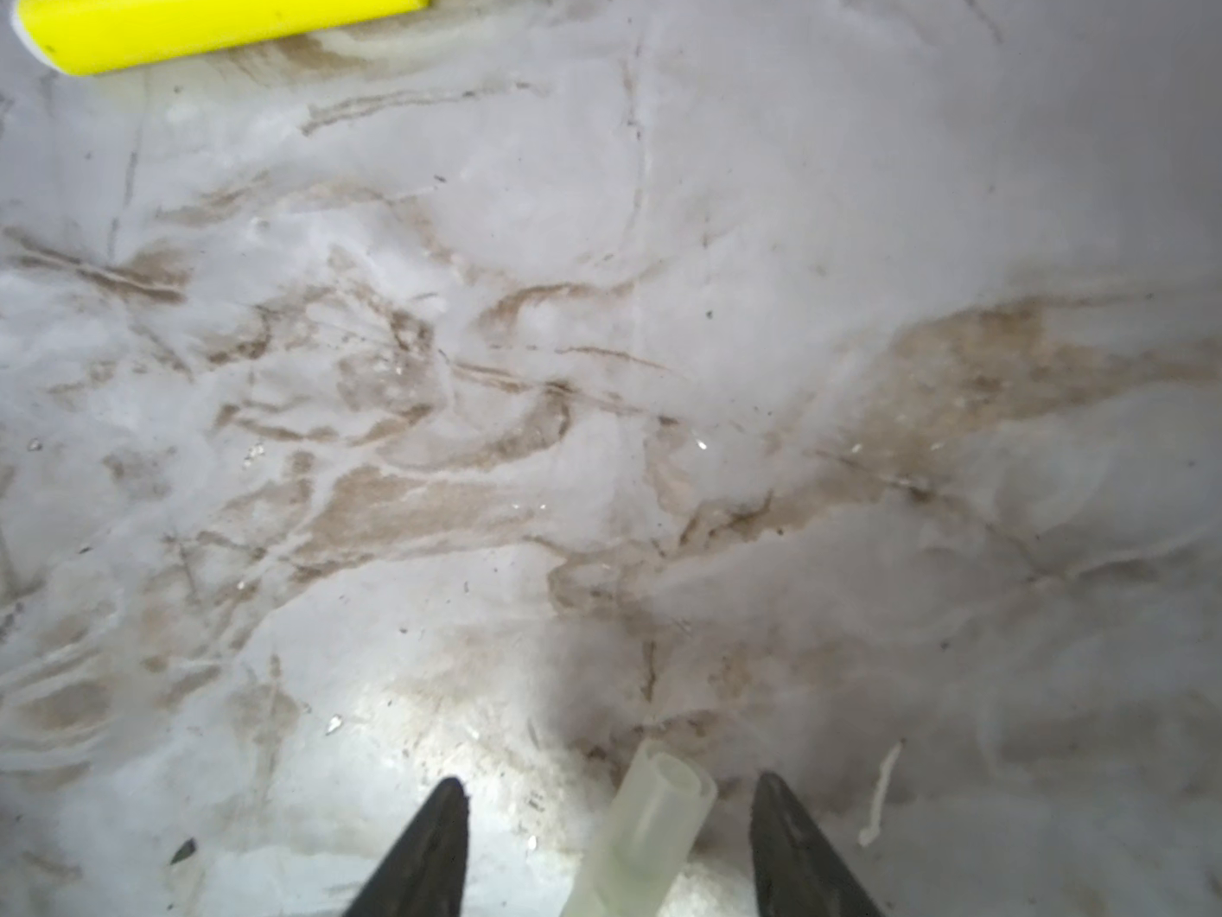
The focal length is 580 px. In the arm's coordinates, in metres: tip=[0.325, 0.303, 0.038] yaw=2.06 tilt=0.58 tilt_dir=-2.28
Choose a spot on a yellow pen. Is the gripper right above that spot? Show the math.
Yellow pen: pixel (169, 9)
Spot straight below the gripper: (625, 760)
Gap right in the image ≈ -0.095 m
Gap up in the image ≈ 0.147 m
Image right, in the arm's axes = (cos(yaw), sin(yaw)) = (cos(2.06), sin(2.06)) = (-0.470, 0.883)
Image up, in the arm's axes = (-sin(yaw), cos(yaw)) = (-0.883, -0.470)
Move = gap right * image right + gap up * image up = -0.095 * (-0.470, 0.883) + 0.147 * (-0.883, -0.470) = (-0.085, -0.153) m
New position = tip + move = (0.325, 0.303) + (-0.085, -0.153) = (0.240, 0.150) m
Length of the move = sqrt((-0.085)^2 + (-0.153)^2) = 0.175 m
Lined up (within 0.02 m)? 0.175 >= 0.02, so no
